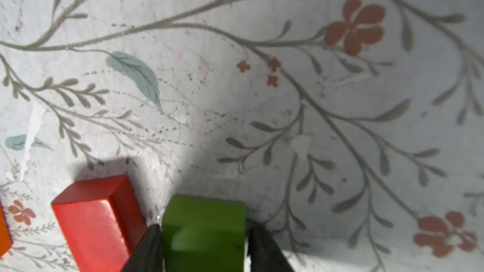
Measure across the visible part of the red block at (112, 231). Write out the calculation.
Real size: about 3.1 cm
Edges: (70, 249), (143, 218)
Apparent size = sqrt((143 - 70)^2 + (249 - 218)^2) = 79 px
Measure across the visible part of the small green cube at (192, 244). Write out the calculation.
Real size: about 2.9 cm
Edges: (164, 243), (244, 247)
Apparent size = sqrt((244 - 164)^2 + (247 - 243)^2) = 80 px
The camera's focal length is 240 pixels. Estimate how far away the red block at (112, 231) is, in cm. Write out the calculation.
Depth = focal length * real size / apparent size = 240 * 3.1 / 79 = 9.4 cm
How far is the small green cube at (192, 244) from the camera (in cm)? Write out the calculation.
Depth = focal length * real size / apparent size = 240 * 2.9 / 80 = 8.7 cm
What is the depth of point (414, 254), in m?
0.086
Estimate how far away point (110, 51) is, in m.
0.087
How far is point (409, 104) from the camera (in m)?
0.074
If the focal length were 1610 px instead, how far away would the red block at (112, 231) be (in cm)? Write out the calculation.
Depth = focal length * real size / apparent size = 1610 * 3.1 / 79 = 63.2 cm
